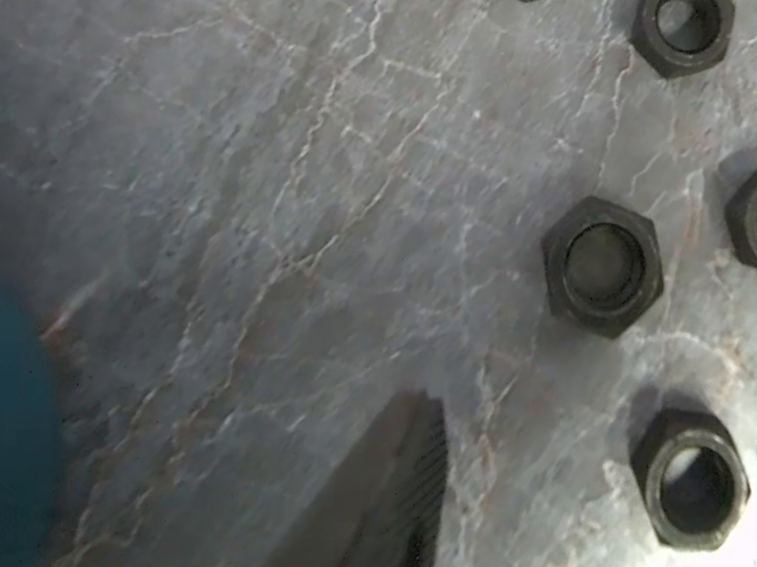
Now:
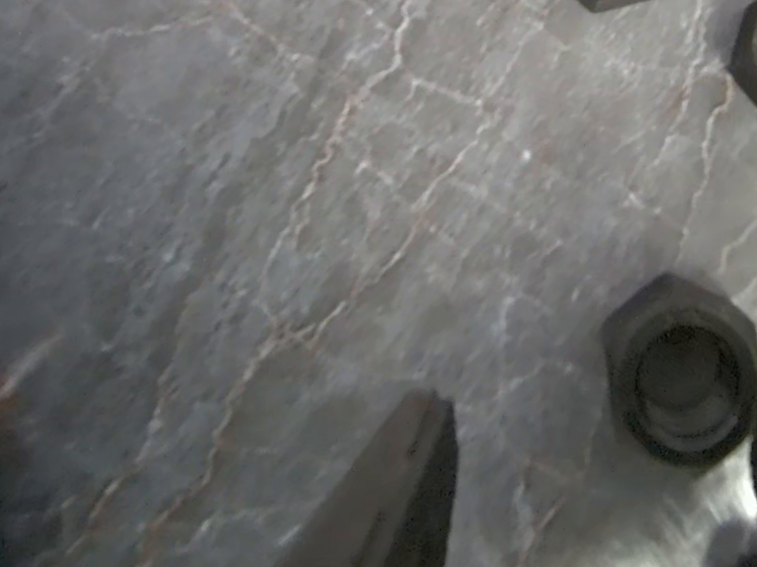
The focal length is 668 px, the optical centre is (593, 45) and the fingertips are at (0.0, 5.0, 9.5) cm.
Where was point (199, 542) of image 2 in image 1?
[223, 434]
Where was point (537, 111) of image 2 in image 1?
[484, 79]
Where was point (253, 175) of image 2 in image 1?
[259, 141]
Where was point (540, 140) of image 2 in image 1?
[486, 102]
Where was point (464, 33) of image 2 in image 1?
[424, 23]
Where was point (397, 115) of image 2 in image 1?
[373, 88]
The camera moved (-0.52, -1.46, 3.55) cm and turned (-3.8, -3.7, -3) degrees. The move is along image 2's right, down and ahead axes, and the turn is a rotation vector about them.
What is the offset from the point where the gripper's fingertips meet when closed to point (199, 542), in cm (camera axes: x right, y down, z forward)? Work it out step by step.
Same point in image 1: (223, 434)
Lens distortion: small
With the camera's turn undone = (223, 434) rotated by (3.8, 3.7, 3) degrees = (271, 348)
Shift in y = 348 − 542 = -194 px
Pixels from centre = 348 − 45 = 303 px
Depth = (focal length × move down − pixels from centre × move ahead) / shift = (668 × (-1.46) − 303 × 3.55) / (-194) = (-975.28 − 1075.65) / (-194) = -2050.93 / (-194) = 10.6 cm
Right of the camera ≈ -6.3 cm
Down from the camera ≈ 7.4 cm
From the fingertips = (right, down, depth) − fingertips = (-6.3, 7.4, 10.6) − (0.0, 5.0, 9.5) = (-6.3, 2.4, 1.1) cm
Would closing now pinch that exact spot? no
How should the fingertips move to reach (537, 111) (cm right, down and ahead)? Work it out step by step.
Same point in image 1: (484, 79)
Lens distortion: small
With the camera's turn undone = (484, 79) rotated by (3.8, 3.7, 3) degrees = (528, 30)
Shift in y = 30 − 111 = -81 px
Pixels from centre = 30 − 45 = -15 px
Depth = (focal length × move down − pixels from centre × move ahead) / shift = (668 × (-1.46) − (-15) × 3.55) / (-81) = (-975.28 − (-53.25)) / (-81) = -922.03 / (-81) = 11.4 cm
Right of the camera = (x − centre x) × depth / focal length = (537 − 593) × 11.4 / 668 = -1.0 cm
Down from the camera = (y − centre y) × depth / focal length = (111 − 45) × 11.4 / 668 = 1.1 cm
From the fingertips = (right, down, depth) − fingertips = (-1.0, 1.1, 11.4) − (0.0, 5.0, 9.5) = (-1.0, -3.9, 1.9) cm
Would closing now pinch that exact spot? no
